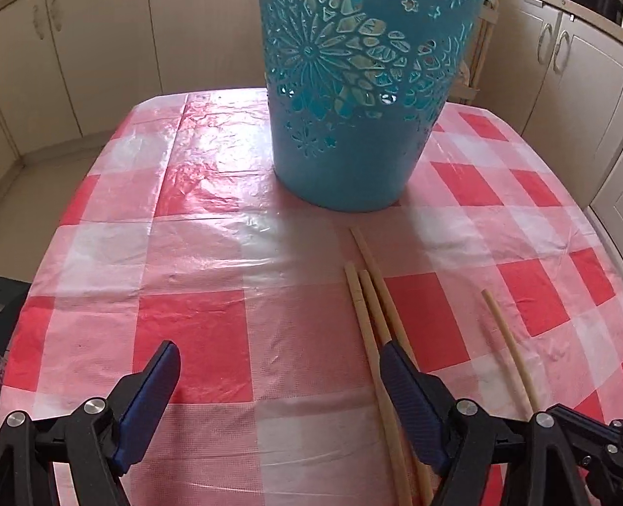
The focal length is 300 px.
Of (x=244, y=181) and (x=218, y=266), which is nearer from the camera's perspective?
(x=218, y=266)

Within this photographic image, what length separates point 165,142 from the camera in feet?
0.737

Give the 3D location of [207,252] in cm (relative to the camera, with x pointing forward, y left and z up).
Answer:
(16.0, 5.7, 0.1)

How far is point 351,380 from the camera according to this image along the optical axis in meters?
0.126

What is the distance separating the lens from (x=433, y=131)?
0.288 meters

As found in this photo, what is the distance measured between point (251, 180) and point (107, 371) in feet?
0.493

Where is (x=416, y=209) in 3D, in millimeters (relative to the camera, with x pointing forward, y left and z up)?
(206, -75, 31)

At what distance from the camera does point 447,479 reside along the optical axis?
0.048 metres

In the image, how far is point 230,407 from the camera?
111mm

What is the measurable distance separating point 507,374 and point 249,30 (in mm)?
997

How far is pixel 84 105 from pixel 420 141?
1153mm

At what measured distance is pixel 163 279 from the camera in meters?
0.144

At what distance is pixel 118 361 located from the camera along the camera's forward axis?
0.112m

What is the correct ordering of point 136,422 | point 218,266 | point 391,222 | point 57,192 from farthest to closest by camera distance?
point 57,192 > point 391,222 > point 218,266 > point 136,422

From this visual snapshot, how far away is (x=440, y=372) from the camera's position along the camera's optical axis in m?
0.132

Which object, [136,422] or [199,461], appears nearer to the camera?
[136,422]

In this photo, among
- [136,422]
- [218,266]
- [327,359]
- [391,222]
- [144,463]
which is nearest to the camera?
[136,422]

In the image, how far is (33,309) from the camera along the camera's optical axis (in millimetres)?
115

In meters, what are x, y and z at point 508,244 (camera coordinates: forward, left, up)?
(0.196, -0.151, 0.008)

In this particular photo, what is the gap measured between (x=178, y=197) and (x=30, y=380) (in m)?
0.147

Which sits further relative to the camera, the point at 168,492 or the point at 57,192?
the point at 57,192

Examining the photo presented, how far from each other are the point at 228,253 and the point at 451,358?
0.131 m

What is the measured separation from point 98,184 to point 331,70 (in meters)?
0.184
